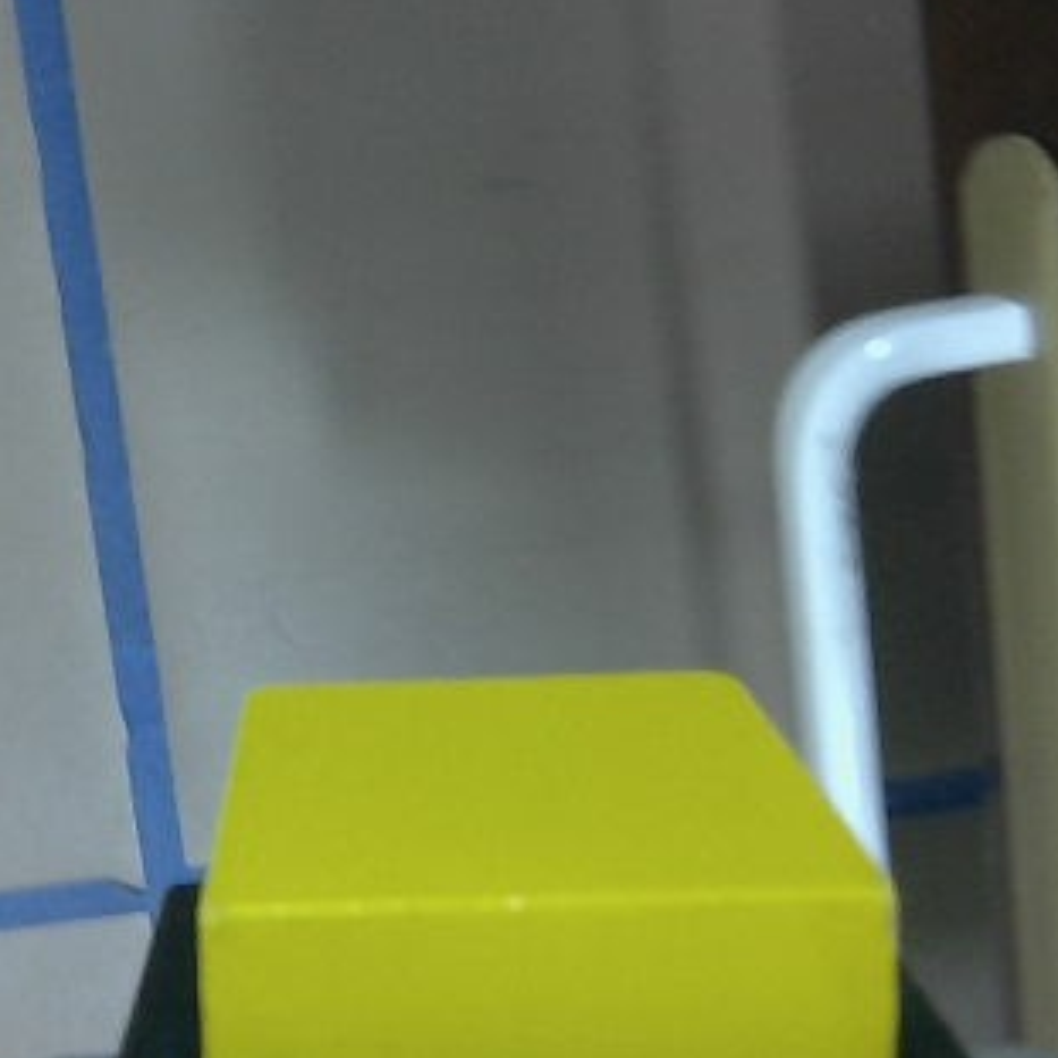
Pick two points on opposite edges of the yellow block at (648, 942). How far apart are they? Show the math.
Real span ≈ 5.0 cm
Endpoints: (202, 942), (893, 942)
Apparent span = 893 − 202 = 691 px
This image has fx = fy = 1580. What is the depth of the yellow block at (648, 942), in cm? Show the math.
Depth = focal length × real span / apparent span = 1580 × 5.0 / 691 = 11.4 cm
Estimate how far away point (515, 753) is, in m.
0.140
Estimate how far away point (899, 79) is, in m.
0.348
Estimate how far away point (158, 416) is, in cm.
35.3
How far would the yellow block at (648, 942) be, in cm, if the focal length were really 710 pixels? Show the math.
Depth = focal length × real span / apparent span = 710 × 5.0 / 691 = 5.1 cm
